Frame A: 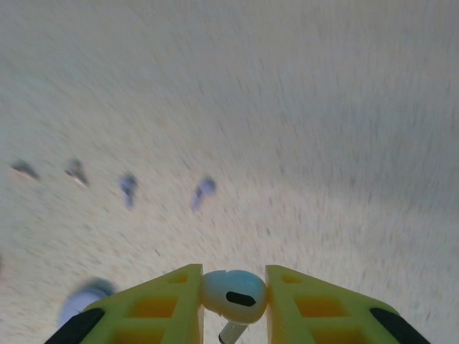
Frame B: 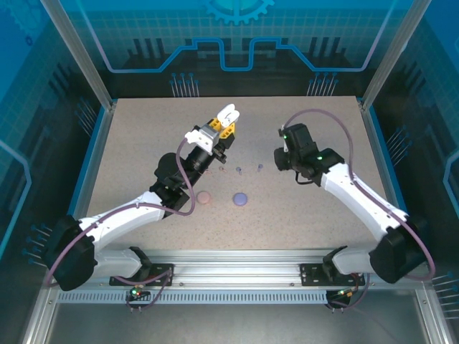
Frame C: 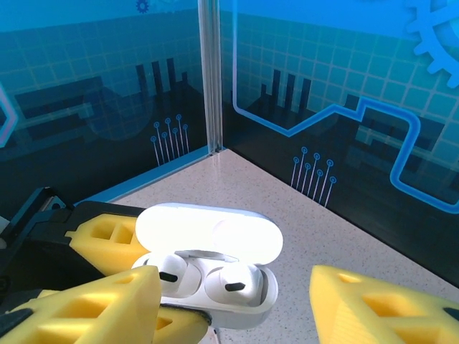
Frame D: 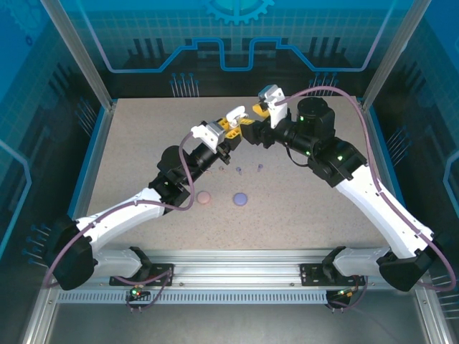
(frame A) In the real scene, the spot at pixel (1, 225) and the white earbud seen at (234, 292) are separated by 33 cm, point to point.
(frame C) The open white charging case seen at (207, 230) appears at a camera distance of 11 cm.
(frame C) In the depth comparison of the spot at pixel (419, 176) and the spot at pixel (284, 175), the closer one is the spot at pixel (419, 176).
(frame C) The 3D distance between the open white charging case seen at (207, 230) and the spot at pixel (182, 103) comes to 77 cm.
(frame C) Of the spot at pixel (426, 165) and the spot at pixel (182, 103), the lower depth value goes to the spot at pixel (426, 165).
